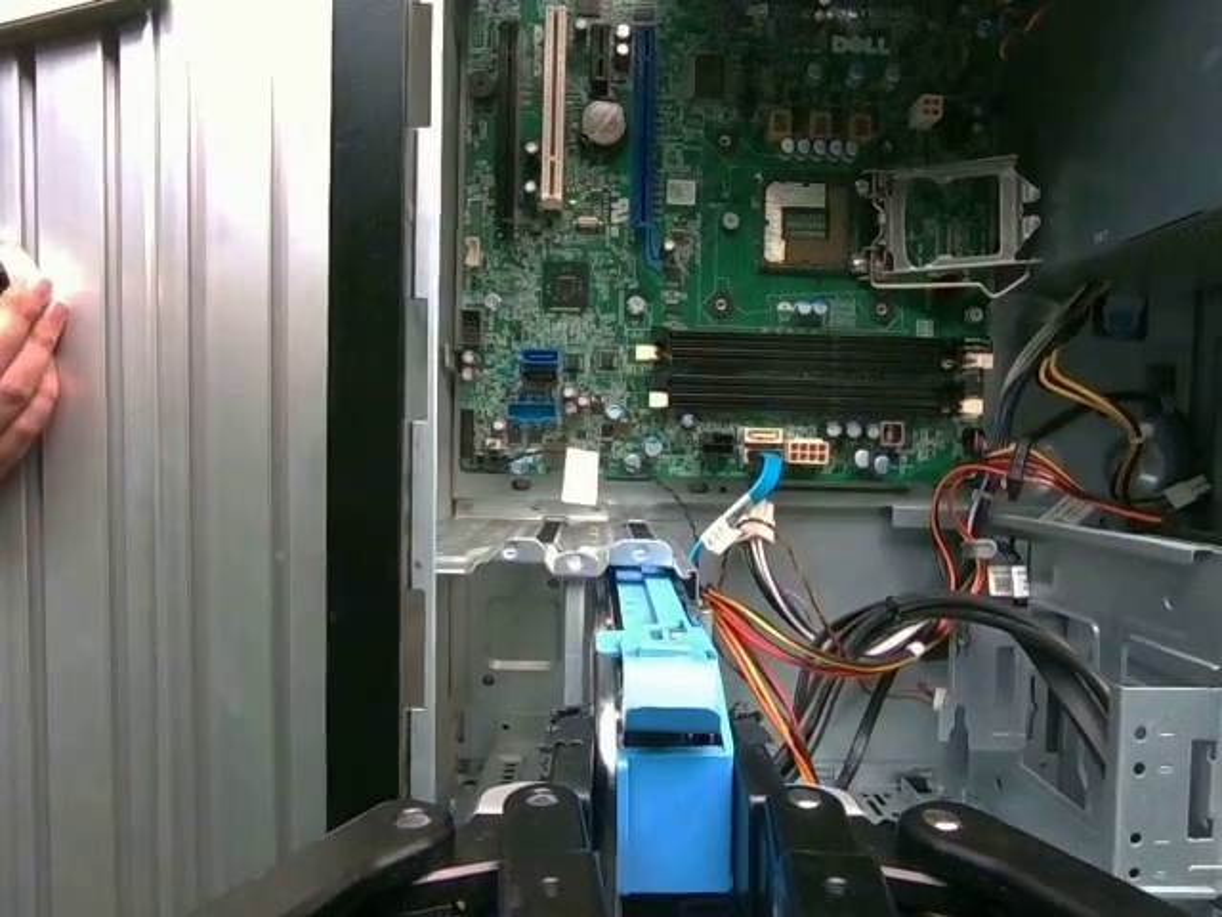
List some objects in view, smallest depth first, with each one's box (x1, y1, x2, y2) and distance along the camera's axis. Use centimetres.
black RAM slot: [588, 23, 611, 97]; 33.6 cm
black RAM slot: [495, 21, 519, 237]; 34.0 cm
metal CPU socket bracket: [871, 157, 1041, 279]; 34.2 cm
green computer motherboard: [456, 0, 1001, 485]; 34.7 cm
metal computer case: [403, 4, 1222, 898]; 36.7 cm

